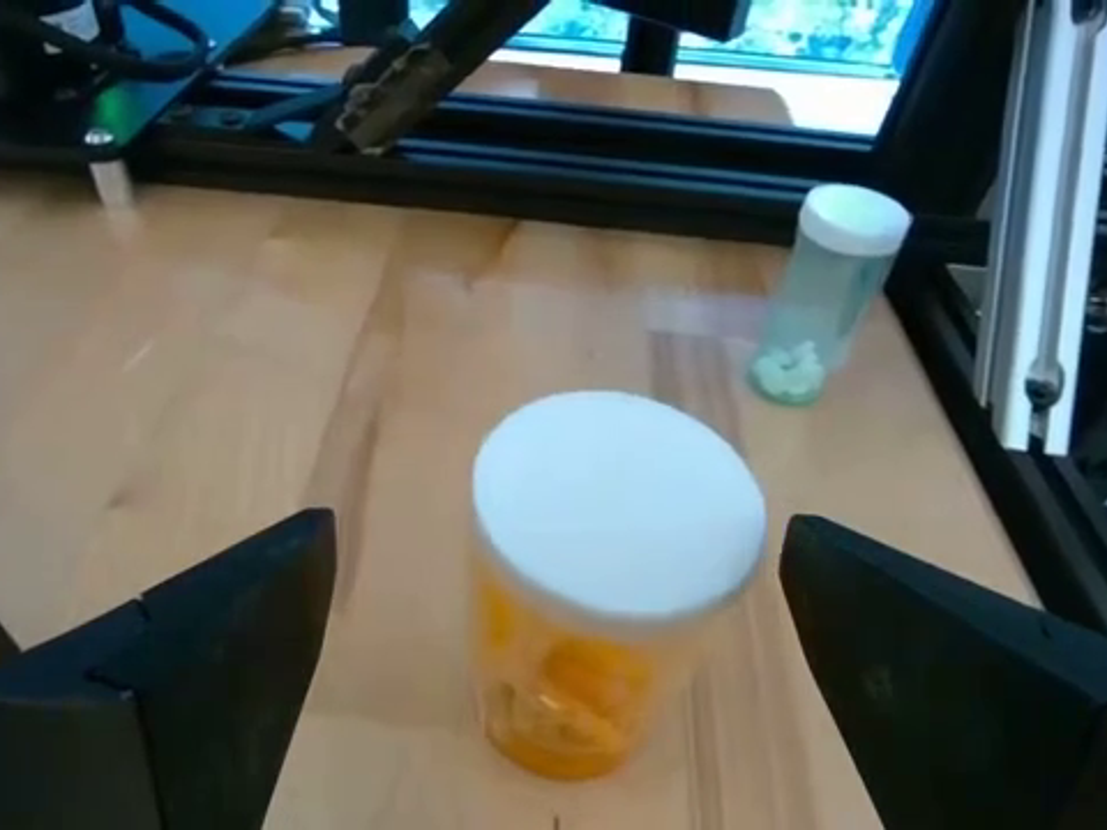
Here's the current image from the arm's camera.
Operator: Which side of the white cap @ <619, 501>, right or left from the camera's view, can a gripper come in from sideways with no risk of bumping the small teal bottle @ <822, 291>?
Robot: left
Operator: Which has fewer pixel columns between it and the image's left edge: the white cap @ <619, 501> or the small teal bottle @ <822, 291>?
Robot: the white cap
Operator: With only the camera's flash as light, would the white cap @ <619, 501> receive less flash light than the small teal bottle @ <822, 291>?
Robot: no
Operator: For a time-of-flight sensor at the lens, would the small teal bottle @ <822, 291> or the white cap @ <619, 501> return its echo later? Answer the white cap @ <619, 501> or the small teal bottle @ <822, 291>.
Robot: the small teal bottle
